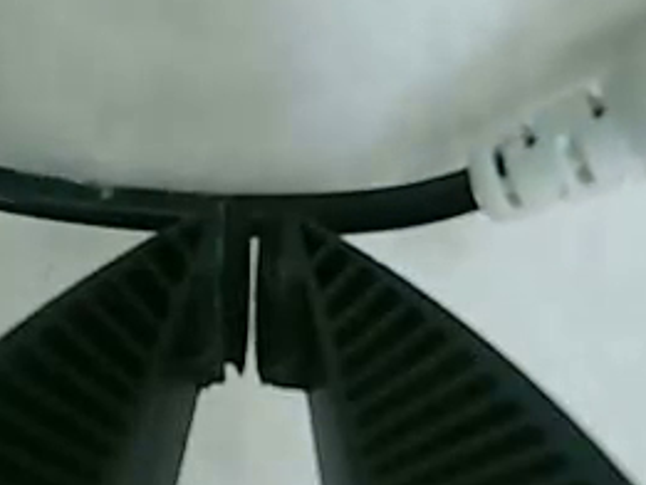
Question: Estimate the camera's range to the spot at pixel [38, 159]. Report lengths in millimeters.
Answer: Roughly 157 mm.

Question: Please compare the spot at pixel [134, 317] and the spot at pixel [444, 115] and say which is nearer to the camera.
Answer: The spot at pixel [134, 317].

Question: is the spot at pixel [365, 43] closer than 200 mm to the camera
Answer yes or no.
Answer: Yes.

